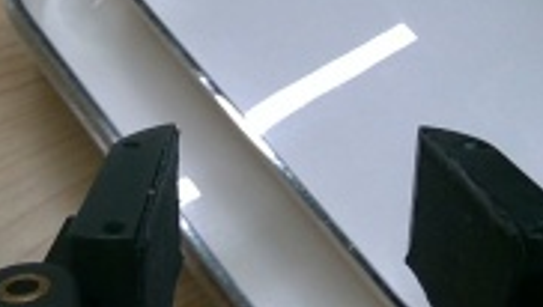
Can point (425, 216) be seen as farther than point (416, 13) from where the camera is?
No

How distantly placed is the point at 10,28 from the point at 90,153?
4.2 centimetres

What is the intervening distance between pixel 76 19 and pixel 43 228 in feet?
0.192

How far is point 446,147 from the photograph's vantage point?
0.094 m

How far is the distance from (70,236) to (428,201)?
0.053 m

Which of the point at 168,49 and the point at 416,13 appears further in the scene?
the point at 416,13

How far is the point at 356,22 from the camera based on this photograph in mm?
193

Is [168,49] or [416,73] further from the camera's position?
[416,73]

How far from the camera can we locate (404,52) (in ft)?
0.634

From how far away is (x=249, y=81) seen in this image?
0.573ft

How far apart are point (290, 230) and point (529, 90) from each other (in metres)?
0.093

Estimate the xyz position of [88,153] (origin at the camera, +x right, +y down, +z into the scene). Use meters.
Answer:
(-0.044, 0.000, 0.153)

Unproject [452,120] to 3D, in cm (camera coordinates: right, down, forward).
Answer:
(5.1, -0.9, 18.8)

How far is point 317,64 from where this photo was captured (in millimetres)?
183

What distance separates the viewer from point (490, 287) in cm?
7.9

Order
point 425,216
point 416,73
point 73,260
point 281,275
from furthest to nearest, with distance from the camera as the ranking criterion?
1. point 416,73
2. point 281,275
3. point 425,216
4. point 73,260

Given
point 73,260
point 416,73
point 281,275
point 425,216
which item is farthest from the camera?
point 416,73

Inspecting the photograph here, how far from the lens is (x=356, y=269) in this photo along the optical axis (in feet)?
0.476

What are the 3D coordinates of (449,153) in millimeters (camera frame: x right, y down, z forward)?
(25, 0, 92)

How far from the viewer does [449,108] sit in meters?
0.189

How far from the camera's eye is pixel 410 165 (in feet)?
0.580

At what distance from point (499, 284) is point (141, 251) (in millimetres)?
42
